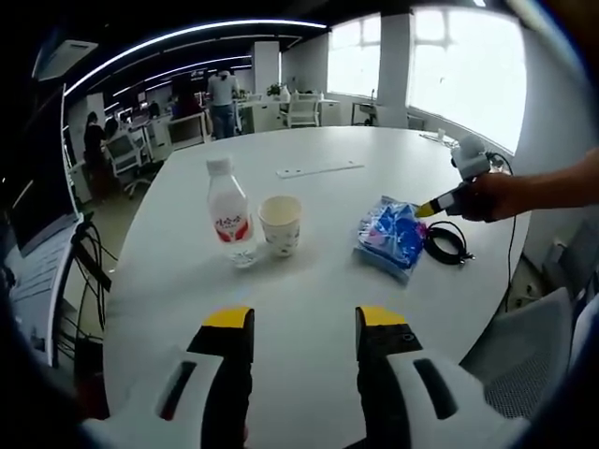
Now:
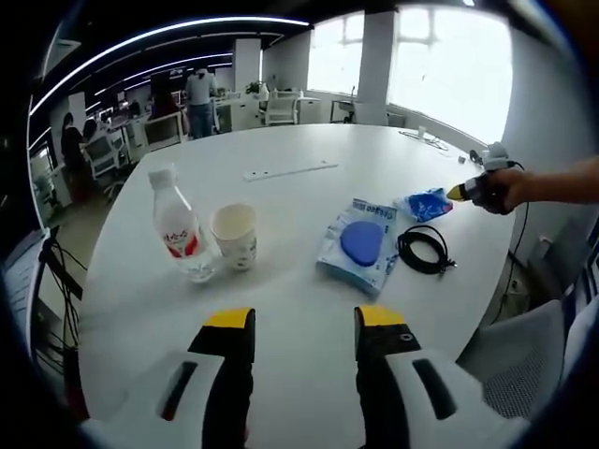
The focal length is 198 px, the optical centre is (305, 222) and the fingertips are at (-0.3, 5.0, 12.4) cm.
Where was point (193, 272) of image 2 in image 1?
[238, 257]
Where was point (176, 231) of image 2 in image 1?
[230, 216]
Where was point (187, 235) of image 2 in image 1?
[240, 220]
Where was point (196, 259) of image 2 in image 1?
[243, 244]
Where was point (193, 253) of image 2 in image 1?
[242, 237]
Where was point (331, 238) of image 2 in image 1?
[364, 230]
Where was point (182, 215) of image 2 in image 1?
[236, 202]
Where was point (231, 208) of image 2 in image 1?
[277, 199]
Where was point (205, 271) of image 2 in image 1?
[247, 258]
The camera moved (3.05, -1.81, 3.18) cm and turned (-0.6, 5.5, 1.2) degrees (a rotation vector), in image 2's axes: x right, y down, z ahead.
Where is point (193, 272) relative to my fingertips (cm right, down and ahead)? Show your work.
Same point in image 1: (238, 257)
Lens distortion: too large to triangulate
Depth ≈ 23.8 cm
Right of the camera ≈ -15.6 cm
Down from the camera ≈ 7.0 cm
Offset = (right, down, depth) − fingertips = (-15.6, 7.0, 23.8) − (-0.3, 5.0, 12.4) = (-15.3, 2.0, 11.4) cm
Between the fingers? no
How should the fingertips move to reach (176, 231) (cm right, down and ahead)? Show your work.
Same point in image 1: (230, 216)
Lens distortion: too large to triangulate
Depth ≈ 19.0 cm
Right of the camera ≈ -14.6 cm
Down from the camera ≈ 1.0 cm
Offset = (right, down, depth) − fingertips = (-14.6, 1.0, 19.0) − (-0.3, 5.0, 12.4) = (-14.3, -4.0, 6.6) cm
Between the fingers? no
